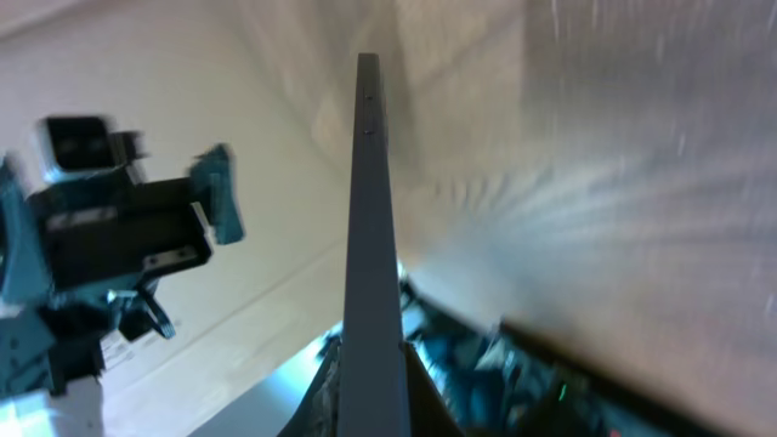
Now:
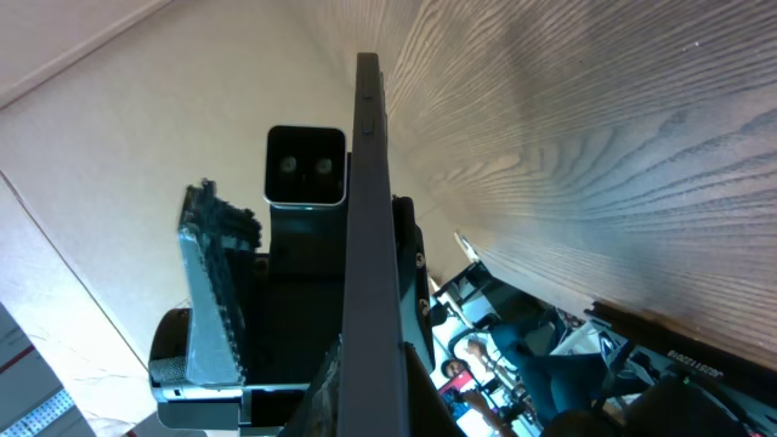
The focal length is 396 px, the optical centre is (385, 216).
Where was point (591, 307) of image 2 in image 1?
[498, 322]
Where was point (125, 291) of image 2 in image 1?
hidden
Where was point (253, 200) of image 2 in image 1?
hidden
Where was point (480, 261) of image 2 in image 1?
[409, 276]
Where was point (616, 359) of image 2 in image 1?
[513, 372]
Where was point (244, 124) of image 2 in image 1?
[176, 127]
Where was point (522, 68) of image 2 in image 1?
[437, 111]
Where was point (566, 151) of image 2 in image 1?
[473, 185]
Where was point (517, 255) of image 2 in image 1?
[439, 272]
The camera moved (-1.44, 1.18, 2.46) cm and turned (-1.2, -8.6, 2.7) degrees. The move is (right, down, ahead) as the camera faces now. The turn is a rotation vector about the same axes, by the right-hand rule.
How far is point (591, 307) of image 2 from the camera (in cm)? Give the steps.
In image 1: (498, 322)
Lens distortion: small
Corrected for the turn = (498, 322) rotated by (1.2, 8.6, -2.7) degrees = (570, 312)
Parallax in x = 570 - 591 = -21 px
Pixels from centre = 570 - 385 = 185 px
Depth = (focal length * move right - pixels from centre * move ahead) / parallax = (396 * (-1.44) - 185 * 2.46) / (-21) = (-570.24 - 455.1) / (-21) = -1025.34 / (-21) = 48.8 cm
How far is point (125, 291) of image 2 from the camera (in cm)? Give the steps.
In image 1: hidden, so can't triangulate
Depth ≈ 78.4 cm
